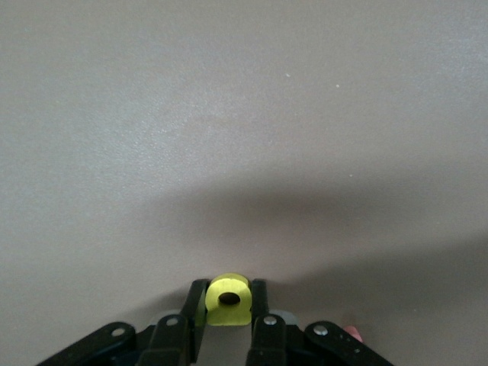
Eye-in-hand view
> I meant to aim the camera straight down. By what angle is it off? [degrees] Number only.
3
